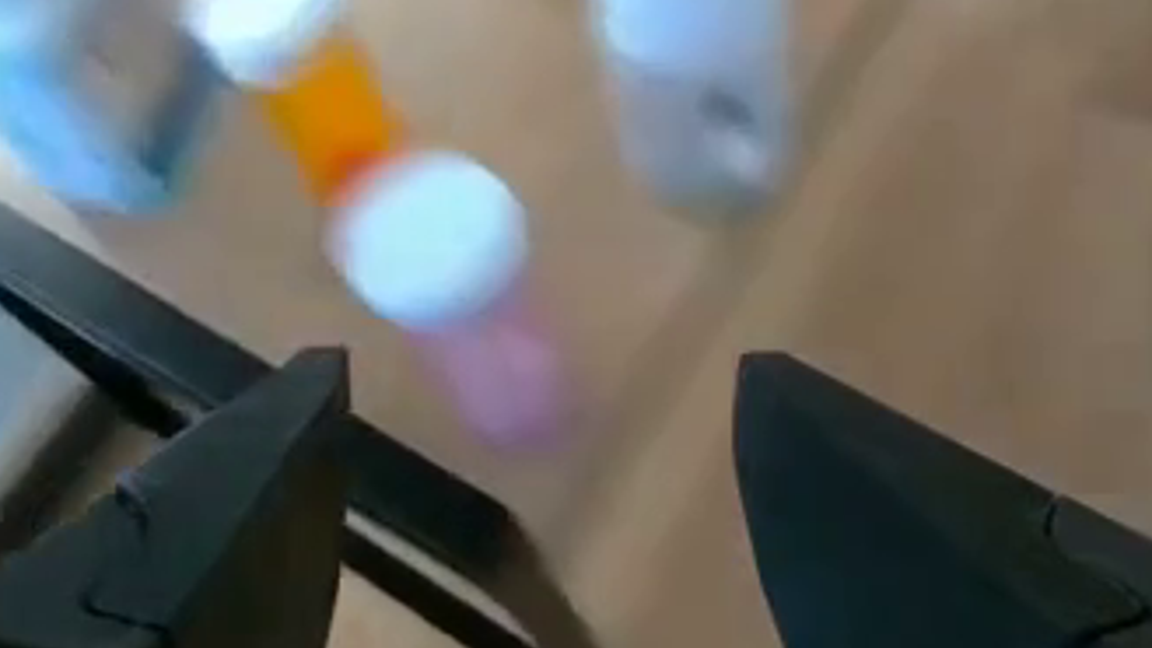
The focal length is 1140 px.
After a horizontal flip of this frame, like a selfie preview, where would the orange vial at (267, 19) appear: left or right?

right

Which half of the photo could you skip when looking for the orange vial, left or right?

right

